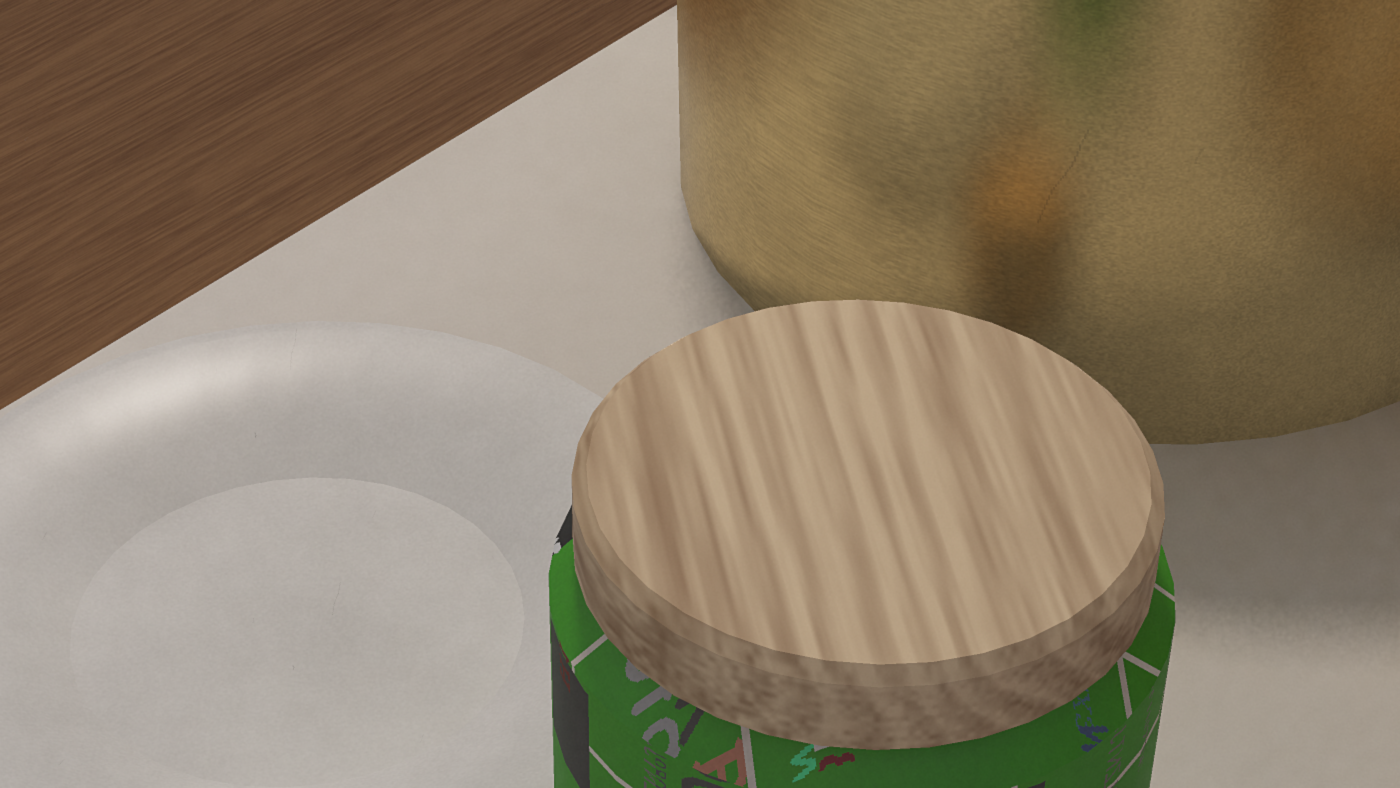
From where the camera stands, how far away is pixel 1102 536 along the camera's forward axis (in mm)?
381

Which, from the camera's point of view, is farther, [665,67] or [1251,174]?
[665,67]

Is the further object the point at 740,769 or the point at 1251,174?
the point at 1251,174

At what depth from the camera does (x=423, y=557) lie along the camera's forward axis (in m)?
0.55

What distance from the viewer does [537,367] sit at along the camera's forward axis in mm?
575

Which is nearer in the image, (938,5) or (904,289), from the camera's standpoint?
(938,5)

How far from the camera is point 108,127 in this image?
2161mm

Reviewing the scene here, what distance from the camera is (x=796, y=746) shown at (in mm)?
372

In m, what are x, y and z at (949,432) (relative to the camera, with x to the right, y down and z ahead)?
(0.034, 0.005, 0.398)

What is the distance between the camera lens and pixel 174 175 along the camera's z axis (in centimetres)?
211.3

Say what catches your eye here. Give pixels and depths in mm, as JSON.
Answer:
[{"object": "jar", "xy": [859, 564], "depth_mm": 376}]

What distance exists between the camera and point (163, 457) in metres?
0.56

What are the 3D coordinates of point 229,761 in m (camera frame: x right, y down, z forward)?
(-0.082, 0.064, 0.508)

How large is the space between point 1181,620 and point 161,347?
0.677 feet

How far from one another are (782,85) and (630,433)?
0.19 meters

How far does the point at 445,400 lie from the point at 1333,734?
0.596 feet

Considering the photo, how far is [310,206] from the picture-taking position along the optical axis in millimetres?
2085

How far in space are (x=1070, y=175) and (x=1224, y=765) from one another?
4.47 inches
